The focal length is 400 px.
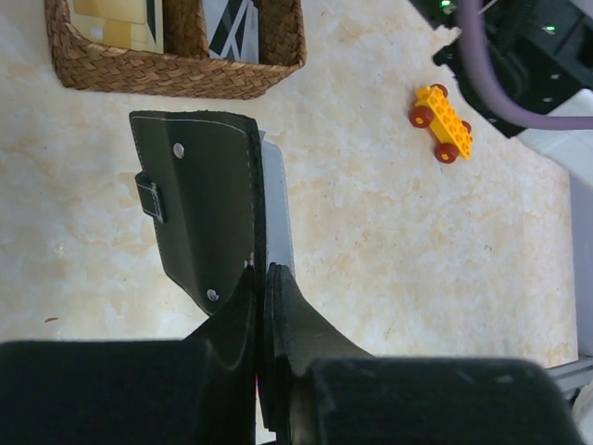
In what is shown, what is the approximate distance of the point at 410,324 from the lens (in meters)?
0.512

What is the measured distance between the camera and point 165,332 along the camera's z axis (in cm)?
33.9

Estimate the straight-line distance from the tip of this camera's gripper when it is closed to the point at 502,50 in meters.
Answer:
0.204

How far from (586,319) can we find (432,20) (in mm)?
767

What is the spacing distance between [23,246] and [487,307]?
0.593 metres

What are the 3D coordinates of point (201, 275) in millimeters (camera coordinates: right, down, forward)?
(-41, 23, 168)

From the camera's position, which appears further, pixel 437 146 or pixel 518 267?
pixel 518 267

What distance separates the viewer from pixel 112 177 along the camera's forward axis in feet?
1.057

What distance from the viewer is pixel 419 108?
20.70 inches

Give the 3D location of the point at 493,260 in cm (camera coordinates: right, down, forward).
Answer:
(29.5, 5.8, 62.1)

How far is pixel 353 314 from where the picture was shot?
0.460 metres

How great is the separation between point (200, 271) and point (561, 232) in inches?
30.56

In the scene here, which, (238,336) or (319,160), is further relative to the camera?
(319,160)

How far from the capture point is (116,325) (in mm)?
317

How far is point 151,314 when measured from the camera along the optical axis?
33.3 cm

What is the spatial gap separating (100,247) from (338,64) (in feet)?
1.088

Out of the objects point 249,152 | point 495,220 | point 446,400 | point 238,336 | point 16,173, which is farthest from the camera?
point 495,220

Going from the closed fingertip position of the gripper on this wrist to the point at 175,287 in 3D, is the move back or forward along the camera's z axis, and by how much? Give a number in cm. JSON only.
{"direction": "forward", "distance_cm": 19.8}

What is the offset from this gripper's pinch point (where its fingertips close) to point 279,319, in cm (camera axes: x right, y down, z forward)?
(0.6, 0.4, -5.2)

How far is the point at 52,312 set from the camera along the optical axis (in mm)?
291

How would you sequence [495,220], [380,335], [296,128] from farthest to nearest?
[495,220], [380,335], [296,128]

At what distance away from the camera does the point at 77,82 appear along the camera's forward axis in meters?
0.295

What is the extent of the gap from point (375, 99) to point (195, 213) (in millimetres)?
402

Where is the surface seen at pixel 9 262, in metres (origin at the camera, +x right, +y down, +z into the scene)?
(-0.211, 0.030, 0.278)

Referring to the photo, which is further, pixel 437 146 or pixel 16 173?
pixel 437 146

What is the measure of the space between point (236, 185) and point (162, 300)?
0.248 m

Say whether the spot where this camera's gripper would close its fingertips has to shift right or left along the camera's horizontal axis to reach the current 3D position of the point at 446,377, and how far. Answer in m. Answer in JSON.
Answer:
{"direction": "right", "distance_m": 0.023}
